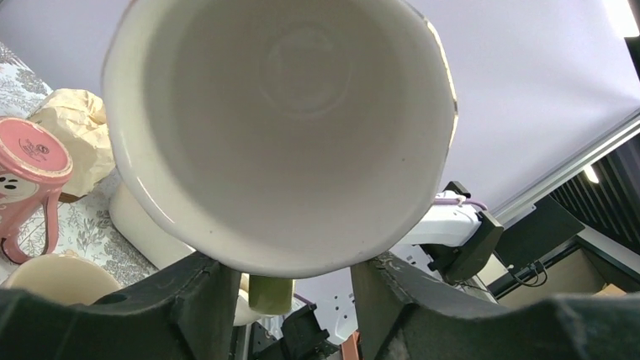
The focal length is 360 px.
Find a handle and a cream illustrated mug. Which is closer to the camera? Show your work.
Handle: pixel (11, 250), depth ≈ 38.0 cm
Cream illustrated mug: pixel (278, 88), depth ≈ 10.0 cm
Comparison: 10.0 < 38.0
Closer: cream illustrated mug
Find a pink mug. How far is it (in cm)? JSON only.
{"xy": [7, 172], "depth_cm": 32.3}
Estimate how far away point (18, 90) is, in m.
0.582
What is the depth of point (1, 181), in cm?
32.6
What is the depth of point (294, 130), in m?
0.104
